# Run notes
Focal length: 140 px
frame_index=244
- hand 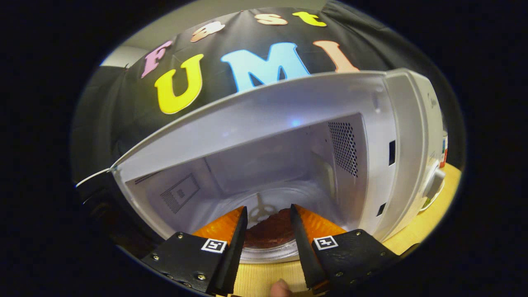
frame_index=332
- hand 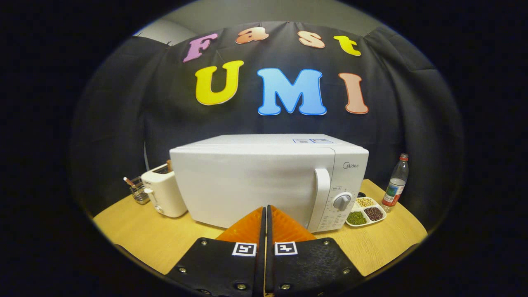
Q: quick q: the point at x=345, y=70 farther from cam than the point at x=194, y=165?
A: Yep.
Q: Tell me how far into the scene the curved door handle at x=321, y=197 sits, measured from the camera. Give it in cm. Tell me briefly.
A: 20.9 centimeters.
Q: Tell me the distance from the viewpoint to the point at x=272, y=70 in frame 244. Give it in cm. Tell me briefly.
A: 43.4 centimeters, roughly.
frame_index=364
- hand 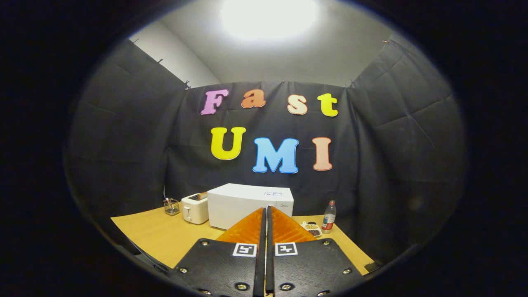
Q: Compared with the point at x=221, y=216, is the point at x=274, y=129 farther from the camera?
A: Yep.
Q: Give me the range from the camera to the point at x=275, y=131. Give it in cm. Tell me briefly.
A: I'd estimate 106.6 centimeters.
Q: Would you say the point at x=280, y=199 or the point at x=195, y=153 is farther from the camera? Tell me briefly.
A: The point at x=195, y=153 is more distant.
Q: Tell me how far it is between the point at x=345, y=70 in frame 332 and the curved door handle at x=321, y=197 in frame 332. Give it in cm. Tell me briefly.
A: Close to 82.3 centimeters.
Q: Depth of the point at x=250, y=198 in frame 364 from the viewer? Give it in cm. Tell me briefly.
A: Maybe 53.6 centimeters.
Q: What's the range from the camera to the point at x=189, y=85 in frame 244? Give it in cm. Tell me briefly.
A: Roughly 44.4 centimeters.
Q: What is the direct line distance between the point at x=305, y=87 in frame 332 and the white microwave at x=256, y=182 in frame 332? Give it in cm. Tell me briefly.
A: Straight line: 61.1 centimeters.
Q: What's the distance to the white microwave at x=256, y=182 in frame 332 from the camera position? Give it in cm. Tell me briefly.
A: Depth: 22.4 centimeters.
